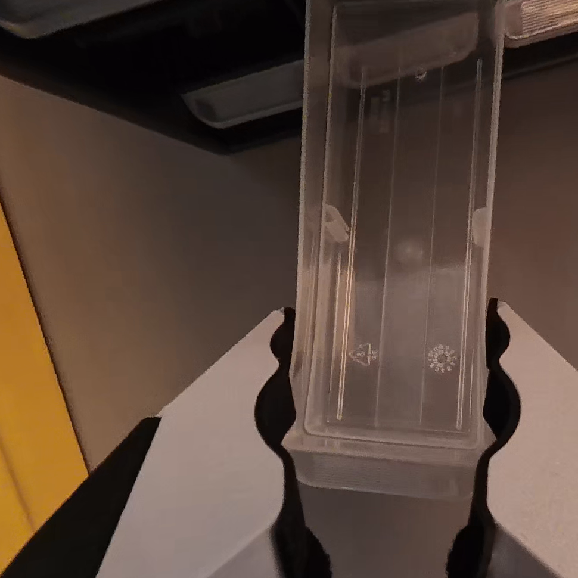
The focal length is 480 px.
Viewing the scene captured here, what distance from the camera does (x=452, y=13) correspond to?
142 mm

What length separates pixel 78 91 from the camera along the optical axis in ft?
0.544

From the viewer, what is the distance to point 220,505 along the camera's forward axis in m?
0.075

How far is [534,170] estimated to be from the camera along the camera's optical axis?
222 millimetres

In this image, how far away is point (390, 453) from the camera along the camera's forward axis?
0.402ft

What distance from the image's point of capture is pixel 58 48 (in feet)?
0.510

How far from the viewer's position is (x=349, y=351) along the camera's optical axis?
157 mm

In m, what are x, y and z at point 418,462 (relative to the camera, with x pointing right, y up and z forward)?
(0.035, -0.047, 0.120)

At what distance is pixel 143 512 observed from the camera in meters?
0.076

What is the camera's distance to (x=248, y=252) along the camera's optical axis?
0.895 feet
